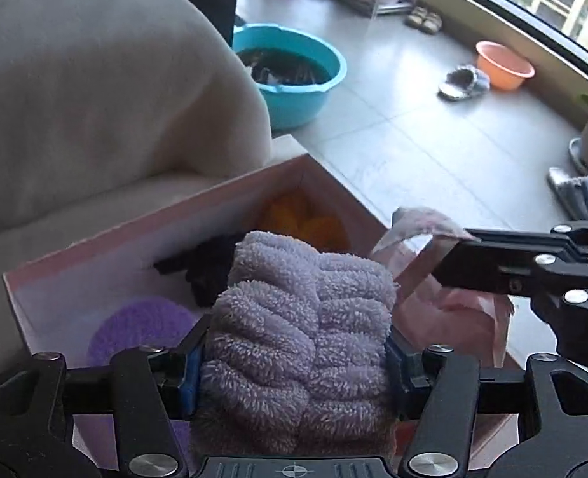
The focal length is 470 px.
Relative to the camera, the spot at (567, 2) sits at a depth of 170.7 cm.
Relative to the camera, the spot at (236, 381) sits at a depth of 10.7 cm.
Relative to the camera, the spot at (391, 2) sits at a depth of 195.0 cm.
Relative to the camera, the spot at (388, 199) sits at a depth of 119.7 cm.
Relative to the camera, the spot at (454, 370) sits at a depth of 9.1 cm.
Relative to the camera, the spot at (137, 458) sits at a depth of 6.3 cm.
The 3D distance between the spot at (567, 2) and the spot at (388, 199) comes to 148.0 cm.
The distance from the camera to the spot at (99, 356) comes out to 22.4 cm.
